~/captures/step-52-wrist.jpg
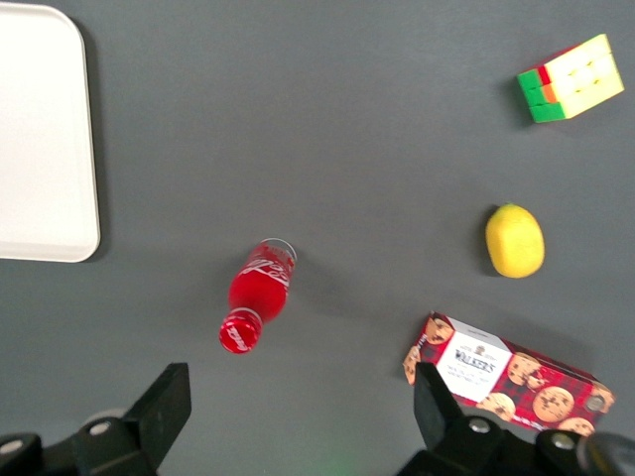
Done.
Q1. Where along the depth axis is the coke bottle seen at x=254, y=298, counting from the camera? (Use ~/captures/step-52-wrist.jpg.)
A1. I'd estimate 12.6 inches.

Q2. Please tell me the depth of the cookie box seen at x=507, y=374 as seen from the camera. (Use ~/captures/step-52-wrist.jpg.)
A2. Depth: 17.5 inches.

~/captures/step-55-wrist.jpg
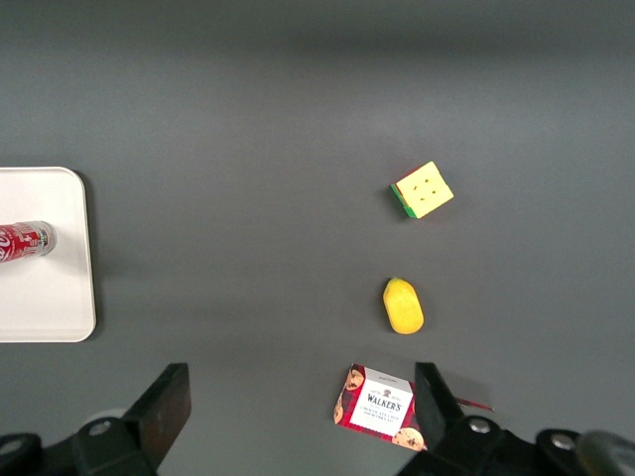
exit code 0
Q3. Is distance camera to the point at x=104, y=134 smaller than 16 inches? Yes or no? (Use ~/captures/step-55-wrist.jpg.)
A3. No.

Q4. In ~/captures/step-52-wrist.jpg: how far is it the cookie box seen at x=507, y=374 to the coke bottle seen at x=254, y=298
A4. Looks like 12.7 inches.

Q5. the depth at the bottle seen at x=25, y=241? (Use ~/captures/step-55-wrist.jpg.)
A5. Roughly 20.5 inches from the viewpoint.

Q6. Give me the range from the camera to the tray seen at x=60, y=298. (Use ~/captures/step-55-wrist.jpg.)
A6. It's 23.1 inches away.

